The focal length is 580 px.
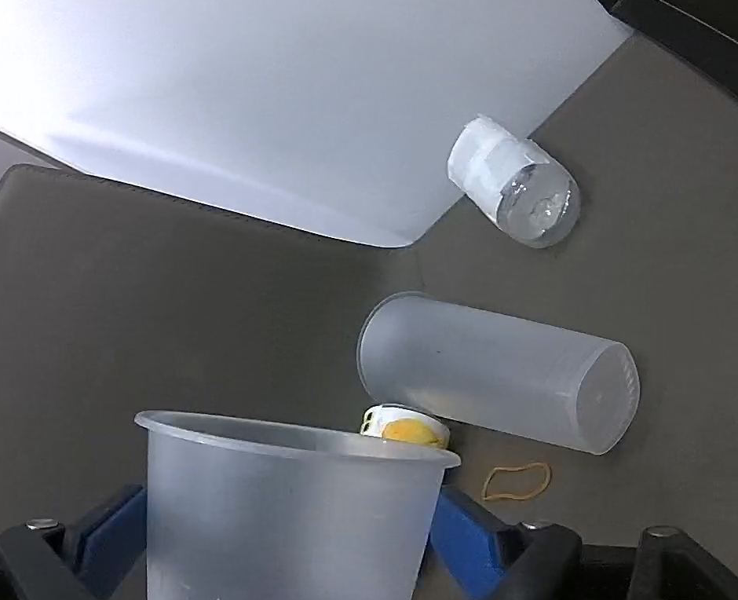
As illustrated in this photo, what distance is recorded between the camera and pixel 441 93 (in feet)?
1.585

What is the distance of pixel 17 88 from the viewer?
45.0cm

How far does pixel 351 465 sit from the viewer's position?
10.6 centimetres

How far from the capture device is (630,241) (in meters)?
0.352

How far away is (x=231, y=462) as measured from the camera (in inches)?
4.10

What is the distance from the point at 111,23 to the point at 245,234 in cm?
23.1

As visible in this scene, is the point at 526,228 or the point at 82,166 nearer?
the point at 526,228

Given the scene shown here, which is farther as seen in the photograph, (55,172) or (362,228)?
(362,228)

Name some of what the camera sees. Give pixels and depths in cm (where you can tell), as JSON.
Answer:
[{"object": "white-wrapped clear bottle", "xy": [513, 181]}, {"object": "grey mat", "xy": [133, 307], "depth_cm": 45.2}]

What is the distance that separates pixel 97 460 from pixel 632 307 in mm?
375

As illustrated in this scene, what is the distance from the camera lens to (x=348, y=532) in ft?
0.349

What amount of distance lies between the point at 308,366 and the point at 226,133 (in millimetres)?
227

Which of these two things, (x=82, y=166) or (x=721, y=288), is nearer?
(x=721, y=288)

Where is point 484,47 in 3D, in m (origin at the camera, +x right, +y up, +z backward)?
(0.099, 0.208, -0.445)

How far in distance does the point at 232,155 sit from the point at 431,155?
0.186 metres

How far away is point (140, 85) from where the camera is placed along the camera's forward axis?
46.7cm

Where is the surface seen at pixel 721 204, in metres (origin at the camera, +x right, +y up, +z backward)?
(0.212, 0.062, -0.302)

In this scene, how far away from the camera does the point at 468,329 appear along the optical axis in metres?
0.367
